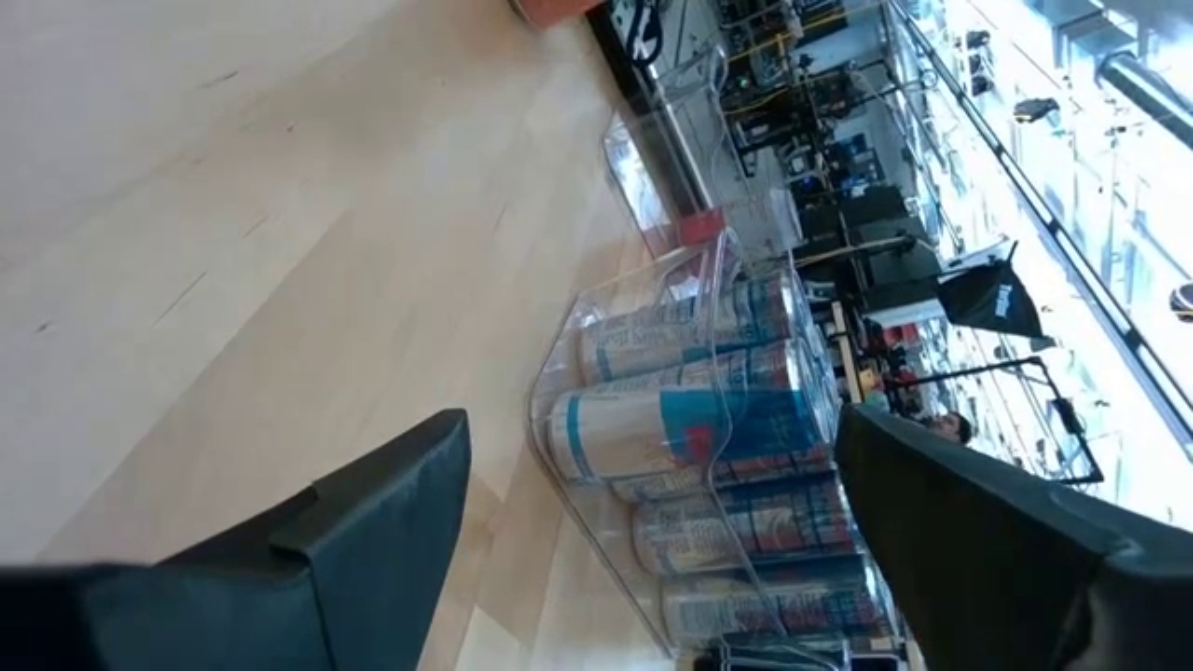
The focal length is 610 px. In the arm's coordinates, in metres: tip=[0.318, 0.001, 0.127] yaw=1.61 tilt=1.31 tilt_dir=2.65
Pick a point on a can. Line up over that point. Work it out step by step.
Can: at (817, 597)
Where the gripper would land: (191, 538)
Offset right in the picture ≈ 0.298 m
Offset up in the picture ≈ 0.032 m (measured in the arm's xy plane; from this camera angle, the point appears below the landing spot)
Picture right, in the arm's axes = (cos(yaw), sin(yaw)) = (cos(1.61), sin(1.61)) = (-0.039, 0.999)
Picture up, in the arm's axes = (-sin(yaw), cos(yaw)) = (-0.999, -0.039)
Move = offset right × picture right + offset up × picture up = 0.298 × (-0.039, 0.999) + 0.032 × (-0.999, -0.039) = (-0.044, 0.296) m
New position = tip + move = (0.318, 0.001) + (-0.044, 0.296) = (0.274, 0.297) m
Distance to move = √((-0.044)² + 0.296²) = 0.299 m
Lined up already (within 0.02 m)? 0.299 ≥ 0.02, so no
